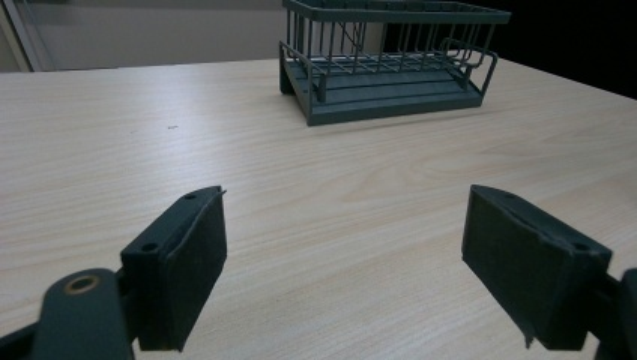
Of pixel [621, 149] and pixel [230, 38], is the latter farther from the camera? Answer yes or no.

yes

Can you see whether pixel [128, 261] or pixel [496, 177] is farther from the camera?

pixel [496, 177]

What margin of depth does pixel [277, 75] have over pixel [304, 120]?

approx. 11.3 cm

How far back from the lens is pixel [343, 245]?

approx. 19.4 cm

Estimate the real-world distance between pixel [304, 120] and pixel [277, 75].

approx. 14.6 cm

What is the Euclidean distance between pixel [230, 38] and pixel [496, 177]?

approx. 157.8 cm

